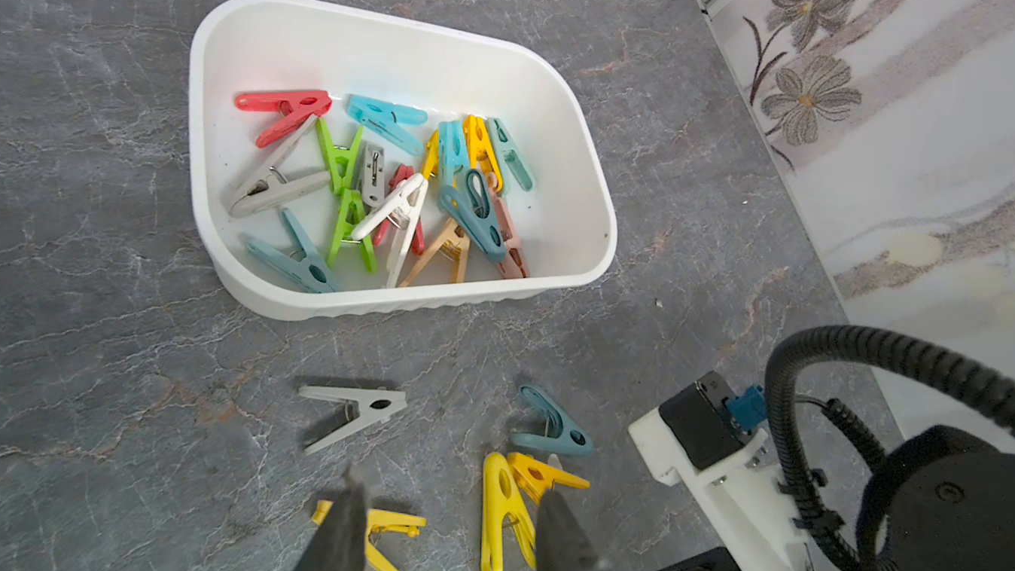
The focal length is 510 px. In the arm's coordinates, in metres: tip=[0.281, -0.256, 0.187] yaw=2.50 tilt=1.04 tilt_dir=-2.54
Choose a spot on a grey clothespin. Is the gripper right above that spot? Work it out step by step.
Grey clothespin: pixel (353, 412)
Spot straight below the gripper: (264, 511)
Offset right in the picture ≈ 0.038 m
Offset up in the picture ≈ 0.043 m
Picture right, in the arm's axes = (cos(yaw), sin(yaw)) = (cos(2.50), sin(2.50)) = (-0.801, 0.598)
Picture up, in the arm's axes = (-sin(yaw), cos(yaw)) = (-0.598, -0.801)
Move = offset right × picture right + offset up × picture up = 0.038 × (-0.801, 0.598) + 0.043 × (-0.598, -0.801) = (-0.056, -0.012) m
Goal = tip + move = (0.281, -0.256) + (-0.056, -0.012) = (0.225, -0.268) m
Length of the move = √((-0.056)² + (-0.012)²) = 0.057 m
Lined up (within 0.02 m)? 0.057 ≥ 0.02, so no
